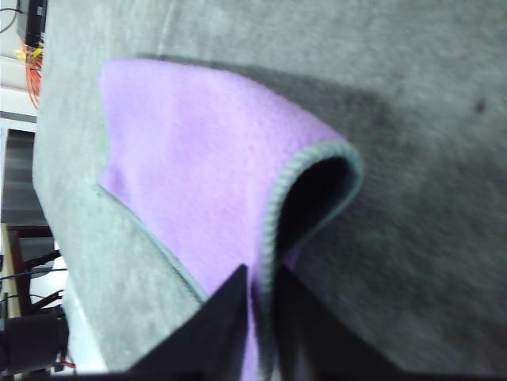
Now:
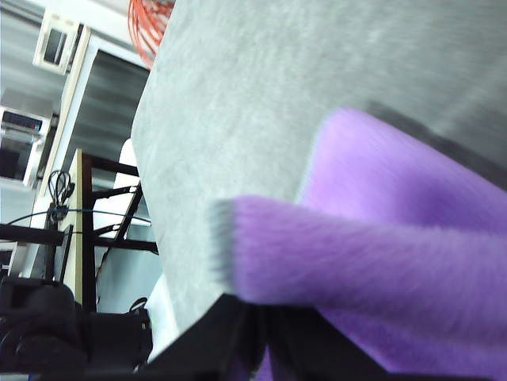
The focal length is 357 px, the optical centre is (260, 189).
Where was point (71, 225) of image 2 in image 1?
[5, 292]
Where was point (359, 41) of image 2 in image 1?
[128, 22]
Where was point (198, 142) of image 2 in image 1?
[70, 149]
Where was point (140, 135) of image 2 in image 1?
[38, 171]
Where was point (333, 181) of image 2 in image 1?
[117, 110]
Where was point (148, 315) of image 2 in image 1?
[63, 310]
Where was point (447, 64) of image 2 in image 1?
[157, 13]
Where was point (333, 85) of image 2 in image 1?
[122, 57]
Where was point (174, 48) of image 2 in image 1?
[47, 89]
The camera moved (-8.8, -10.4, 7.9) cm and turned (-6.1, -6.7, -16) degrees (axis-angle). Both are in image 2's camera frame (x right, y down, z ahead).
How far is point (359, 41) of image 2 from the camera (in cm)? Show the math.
Same point in image 1: (128, 22)
Lens distortion: small
Without the rotation = (128, 22) rotated by (6.1, 6.7, 16) degrees = (224, -47)
Shift in x = 224 − 359 = -135 px
Pixels from centre = 224 − 260 = -36 px
Depth = (focal length × move right − pixels from centre × move ahead) ÷ shift = (357 × (-8.8) − (-36) × 7.9) ÷ (-135) = (-3141.6 − (-284.4)) ÷ (-135) = -2857.2 ÷ (-135) = 21.2 cm
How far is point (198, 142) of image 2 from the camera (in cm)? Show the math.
Same point in image 1: (70, 149)
Lens distortion: small
Without the rotation = (70, 149) rotated by (6.1, 6.7, 16) degrees = (139, 69)
Shift in y = 69 − 142 = -73 px
Pixels from centre = 69 − 189 = -120 px
Depth = (focal length × move down − pixels from centre × move ahead) ÷ shift = (357 × (-10.4) − (-120) × 7.9) ÷ (-73) = (-3712.8 − (-948)) ÷ (-73) = -2764.8 ÷ (-73) = 37.9 cm
